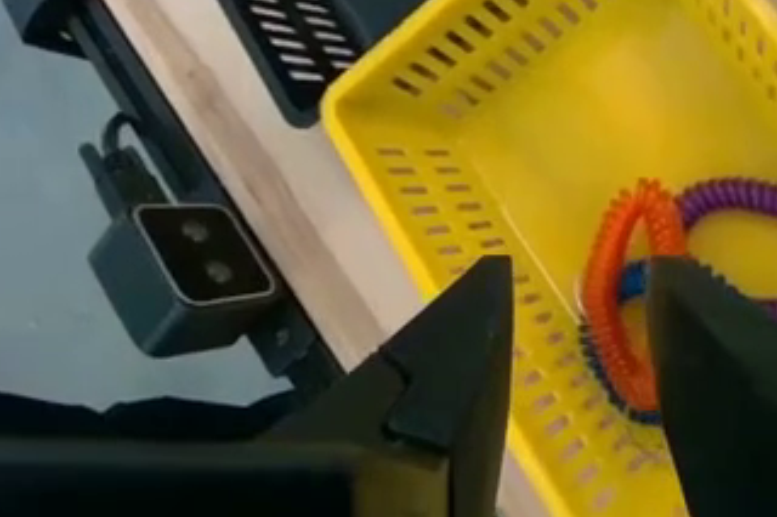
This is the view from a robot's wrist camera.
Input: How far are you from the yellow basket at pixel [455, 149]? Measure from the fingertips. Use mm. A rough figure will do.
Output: 163 mm
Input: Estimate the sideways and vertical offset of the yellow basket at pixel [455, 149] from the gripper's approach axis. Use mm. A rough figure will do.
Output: left by 28 mm; down by 38 mm
